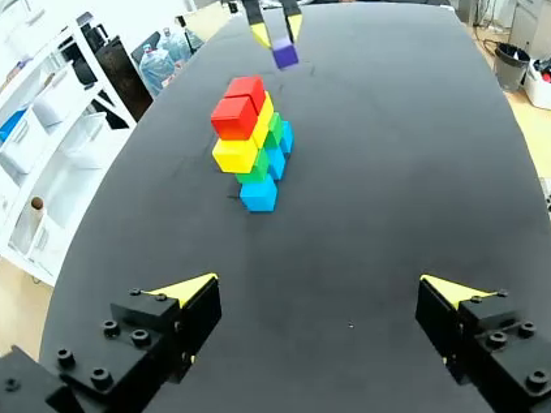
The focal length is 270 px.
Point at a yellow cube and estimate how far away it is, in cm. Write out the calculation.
Location: (233, 156)
Edge pixels: (212, 155), (257, 155)
Apparent size = 257 - 212 = 45 px
Actual size ≈ 4.3 cm
Distance from the camera = focal length × actual size / apparent size = 270 × 4.3 / 45 = 25.8 cm
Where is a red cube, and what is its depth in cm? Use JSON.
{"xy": [233, 115], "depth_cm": 22.8}
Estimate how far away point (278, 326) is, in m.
0.226
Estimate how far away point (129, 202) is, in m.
0.344
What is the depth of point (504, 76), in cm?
144.3
